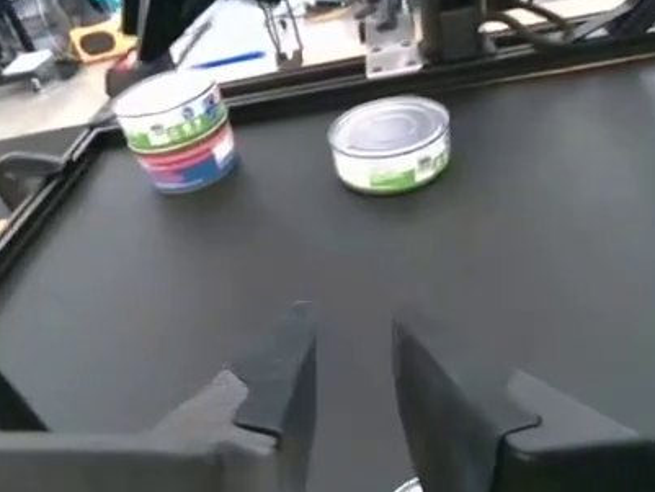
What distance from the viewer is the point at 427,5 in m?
0.462

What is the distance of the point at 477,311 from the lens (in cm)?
27.6

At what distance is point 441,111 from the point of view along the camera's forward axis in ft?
1.257

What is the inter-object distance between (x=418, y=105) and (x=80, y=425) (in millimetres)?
307

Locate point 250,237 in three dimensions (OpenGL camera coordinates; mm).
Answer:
(-53, 6, -365)

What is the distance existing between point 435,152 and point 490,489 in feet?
1.045

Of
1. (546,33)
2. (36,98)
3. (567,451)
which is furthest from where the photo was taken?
(36,98)

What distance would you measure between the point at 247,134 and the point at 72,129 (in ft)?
9.293

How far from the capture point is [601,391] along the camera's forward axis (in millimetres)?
228

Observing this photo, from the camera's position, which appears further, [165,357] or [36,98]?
[36,98]

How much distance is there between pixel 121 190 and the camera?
1.496 feet

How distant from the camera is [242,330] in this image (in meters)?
0.297

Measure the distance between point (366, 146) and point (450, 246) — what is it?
0.096 m

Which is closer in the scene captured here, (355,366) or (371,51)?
(355,366)

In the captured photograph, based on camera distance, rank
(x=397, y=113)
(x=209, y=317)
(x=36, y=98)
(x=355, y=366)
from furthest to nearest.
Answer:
1. (x=36, y=98)
2. (x=397, y=113)
3. (x=209, y=317)
4. (x=355, y=366)

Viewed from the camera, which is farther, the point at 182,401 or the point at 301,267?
the point at 301,267

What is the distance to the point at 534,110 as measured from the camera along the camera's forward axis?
1.387 ft

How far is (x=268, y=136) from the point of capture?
48.0cm

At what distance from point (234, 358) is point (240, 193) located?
0.166 metres

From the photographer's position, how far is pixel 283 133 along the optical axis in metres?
0.480

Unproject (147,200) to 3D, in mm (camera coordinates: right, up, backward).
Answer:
(-150, 38, -434)

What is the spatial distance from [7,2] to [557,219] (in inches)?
173.28

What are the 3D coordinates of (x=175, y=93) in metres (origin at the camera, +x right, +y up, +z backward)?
(-0.119, 0.119, -0.407)
